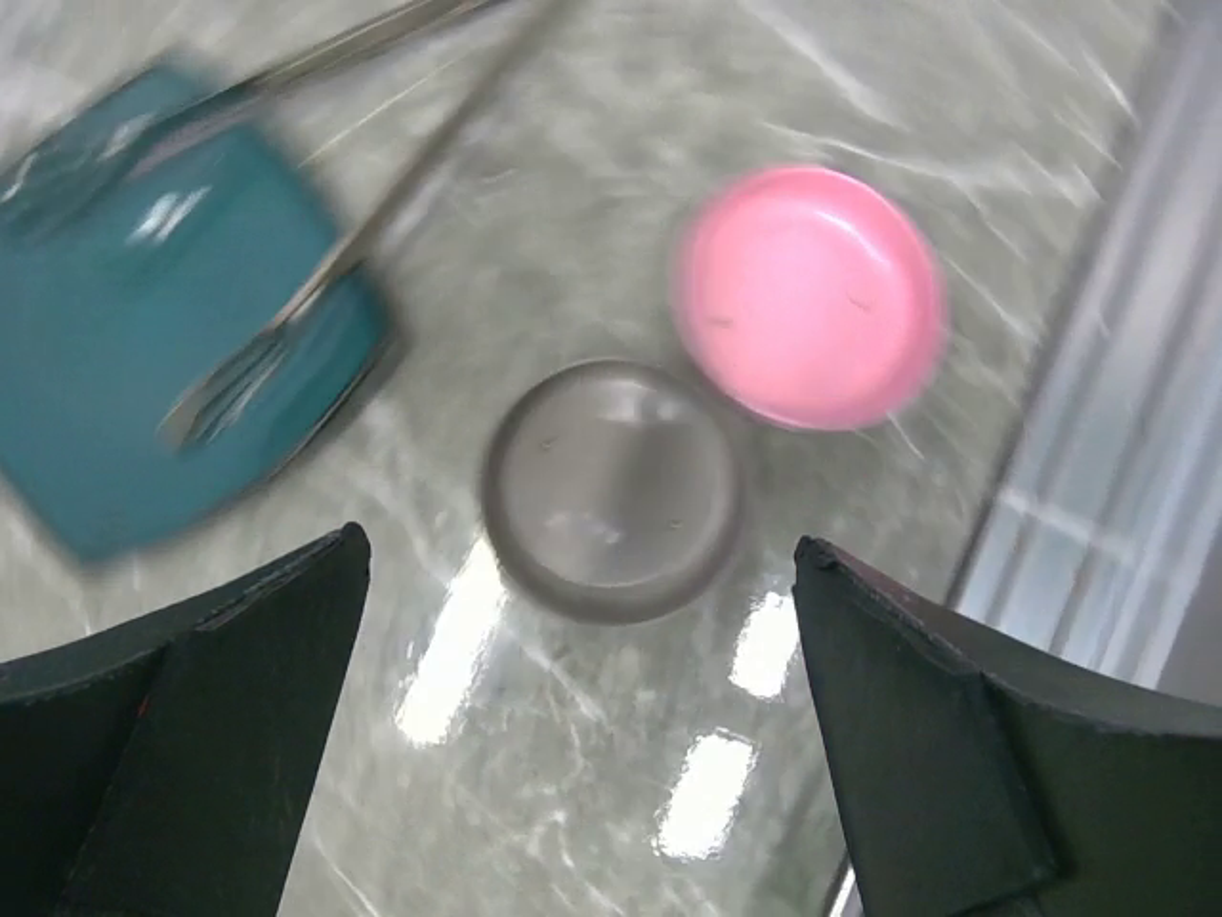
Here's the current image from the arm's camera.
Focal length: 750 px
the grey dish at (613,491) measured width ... 11.3 centimeters
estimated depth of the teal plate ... 33.1 centimeters
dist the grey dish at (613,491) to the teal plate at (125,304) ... 23.4 centimeters
